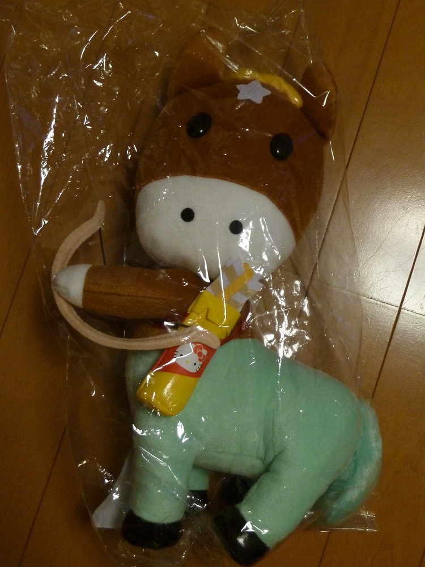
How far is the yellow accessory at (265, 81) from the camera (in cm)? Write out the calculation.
Edge pixels: (230, 72), (303, 102)
Real size: about 6.0 cm
Apparent size = sqrt((303 - 230)^2 + (102 - 72)^2) = 79 px
Focal length: about 780 px
Distance from the camera = focal length * real size / apparent size = 780 * 6.0 / 79 = 59.2 cm
